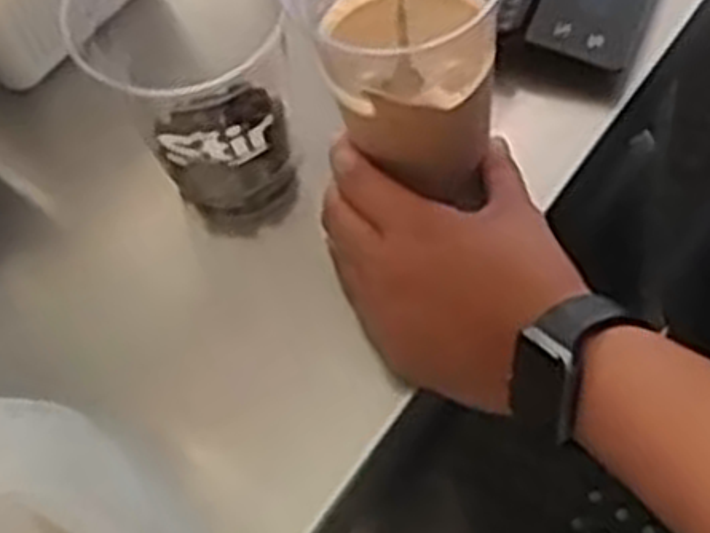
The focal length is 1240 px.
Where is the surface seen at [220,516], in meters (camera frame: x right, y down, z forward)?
(-0.117, 0.223, 1.164)

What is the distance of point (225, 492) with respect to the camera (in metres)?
1.166

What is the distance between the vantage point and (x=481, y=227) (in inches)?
21.54

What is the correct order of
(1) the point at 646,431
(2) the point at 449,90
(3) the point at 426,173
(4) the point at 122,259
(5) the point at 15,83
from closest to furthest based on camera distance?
(1) the point at 646,431 → (2) the point at 449,90 → (3) the point at 426,173 → (5) the point at 15,83 → (4) the point at 122,259

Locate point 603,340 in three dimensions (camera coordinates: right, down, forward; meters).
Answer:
(0.099, 0.030, 0.491)

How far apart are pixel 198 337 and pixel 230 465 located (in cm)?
12.1

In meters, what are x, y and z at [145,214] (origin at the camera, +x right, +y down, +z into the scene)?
(-0.175, -0.045, 1.094)

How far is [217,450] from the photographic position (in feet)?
3.824

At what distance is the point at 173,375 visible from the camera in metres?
1.140

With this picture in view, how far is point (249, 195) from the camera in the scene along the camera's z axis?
2.009 ft

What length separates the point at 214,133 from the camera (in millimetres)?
555

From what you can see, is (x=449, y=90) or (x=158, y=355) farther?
(x=158, y=355)

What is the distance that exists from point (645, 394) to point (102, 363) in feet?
2.358

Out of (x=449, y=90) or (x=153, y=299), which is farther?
(x=153, y=299)

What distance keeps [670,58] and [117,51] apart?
0.287 meters

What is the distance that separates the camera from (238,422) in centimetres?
117.1

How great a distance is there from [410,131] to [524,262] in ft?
0.303

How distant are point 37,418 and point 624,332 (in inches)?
9.48

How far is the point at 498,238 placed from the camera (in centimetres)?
54.1

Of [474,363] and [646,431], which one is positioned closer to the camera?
[646,431]

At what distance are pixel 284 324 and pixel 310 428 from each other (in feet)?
0.333

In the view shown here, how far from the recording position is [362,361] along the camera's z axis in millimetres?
1204

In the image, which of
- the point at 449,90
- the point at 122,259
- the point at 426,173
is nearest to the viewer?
the point at 449,90
